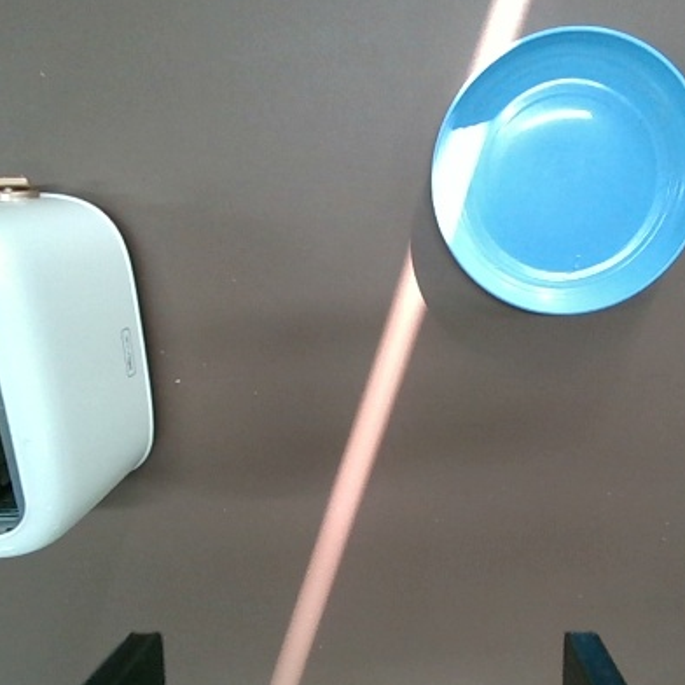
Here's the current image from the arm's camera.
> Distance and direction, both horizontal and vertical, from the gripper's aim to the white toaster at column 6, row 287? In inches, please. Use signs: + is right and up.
[-8.7, +4.0]
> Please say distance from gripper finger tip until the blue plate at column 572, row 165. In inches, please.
16.7
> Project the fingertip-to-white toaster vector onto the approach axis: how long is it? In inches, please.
9.1
